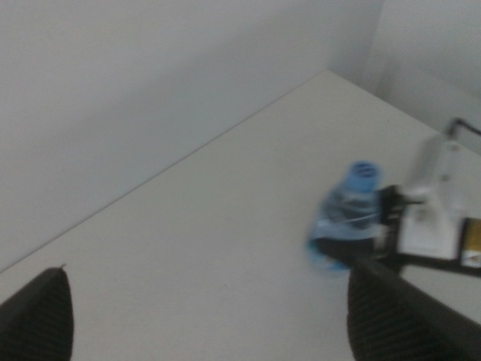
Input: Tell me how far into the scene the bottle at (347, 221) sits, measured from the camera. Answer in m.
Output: 0.487 metres
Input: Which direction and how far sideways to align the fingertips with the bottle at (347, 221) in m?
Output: right 0.160 metres
